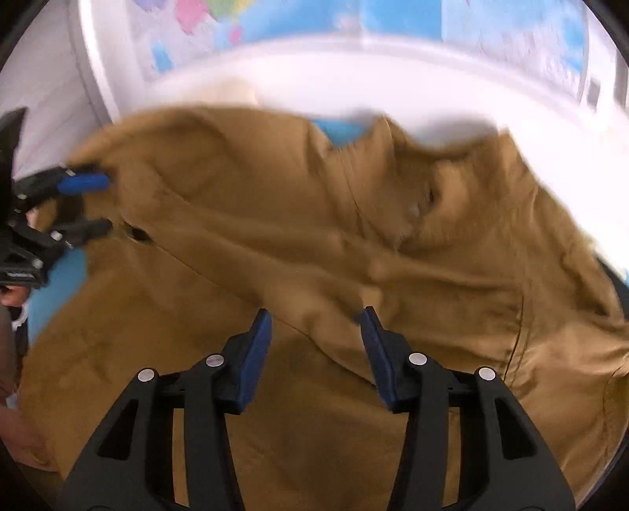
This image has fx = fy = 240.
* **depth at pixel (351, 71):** 18.1 centimeters
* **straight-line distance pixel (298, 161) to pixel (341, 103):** 8.8 centimeters
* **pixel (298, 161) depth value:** 20.1 centimeters
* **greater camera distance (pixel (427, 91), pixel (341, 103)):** Pixel (341, 103)
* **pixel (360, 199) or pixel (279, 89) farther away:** Pixel (279, 89)
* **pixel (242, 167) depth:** 19.8 centimeters
